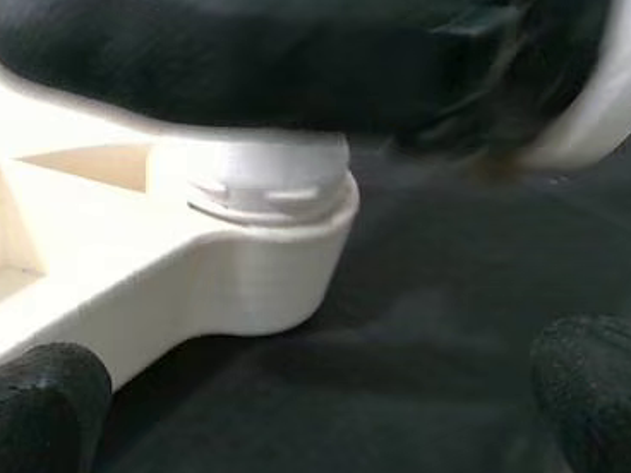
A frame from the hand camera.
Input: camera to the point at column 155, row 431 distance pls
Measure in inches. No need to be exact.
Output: About 6 inches
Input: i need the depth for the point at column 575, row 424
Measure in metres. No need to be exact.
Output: About 0.09 metres
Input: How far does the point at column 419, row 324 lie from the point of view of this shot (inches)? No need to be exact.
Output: About 9 inches
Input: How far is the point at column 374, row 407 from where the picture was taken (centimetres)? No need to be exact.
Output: About 19 centimetres
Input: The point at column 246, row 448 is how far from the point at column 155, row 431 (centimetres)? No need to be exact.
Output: About 2 centimetres
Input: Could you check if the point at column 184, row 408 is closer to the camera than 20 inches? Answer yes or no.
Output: Yes
